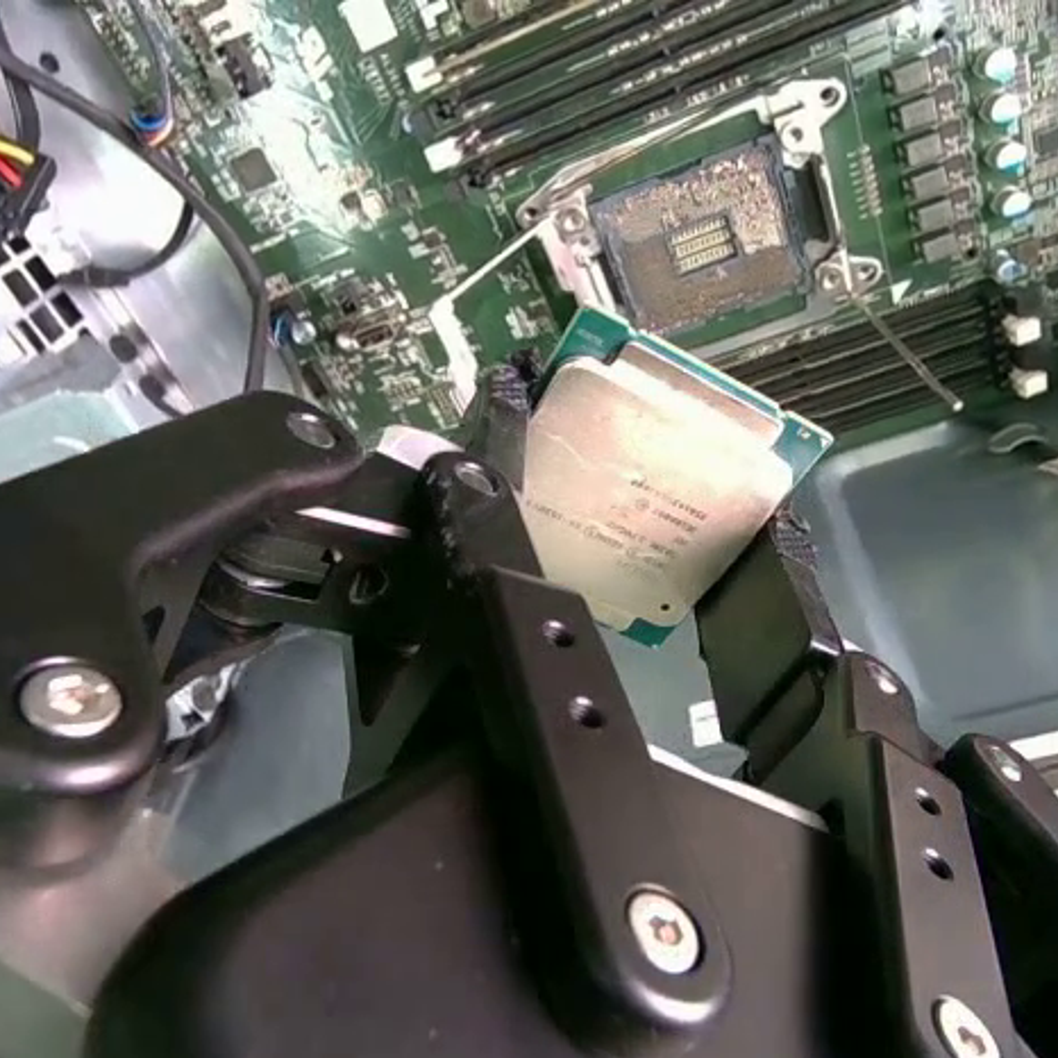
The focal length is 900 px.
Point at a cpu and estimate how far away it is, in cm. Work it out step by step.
Pixel: (655, 498)
Edge pixels: (527, 422), (745, 543)
Apparent size = sqrt((745 - 527)^2 + (543 - 422)^2) = 249 px
Physical size: about 4.2 cm
Depth = focal length * physical size / apparent size = 900 * 4.2 / 249 = 15.2 cm
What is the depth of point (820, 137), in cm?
26.5
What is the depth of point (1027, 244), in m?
0.280
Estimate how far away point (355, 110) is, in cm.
26.4
